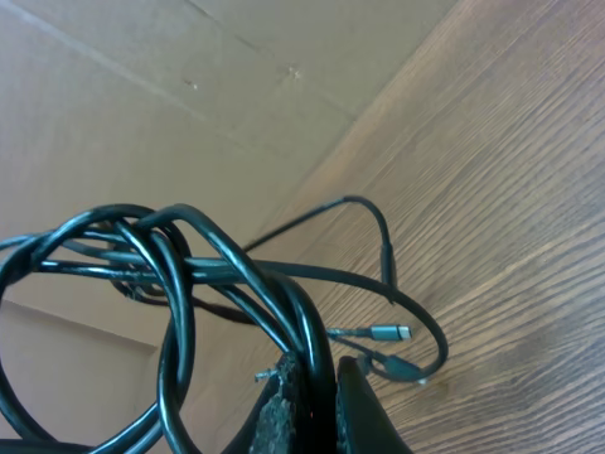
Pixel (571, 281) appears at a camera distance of 24.4 centimetres.
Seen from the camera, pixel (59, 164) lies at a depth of 69.2 centimetres.
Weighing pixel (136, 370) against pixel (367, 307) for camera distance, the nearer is pixel (367, 307).
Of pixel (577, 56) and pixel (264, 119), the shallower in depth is pixel (577, 56).
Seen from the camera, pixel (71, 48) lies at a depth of 56.2 centimetres.
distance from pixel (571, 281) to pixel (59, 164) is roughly 73.2 centimetres
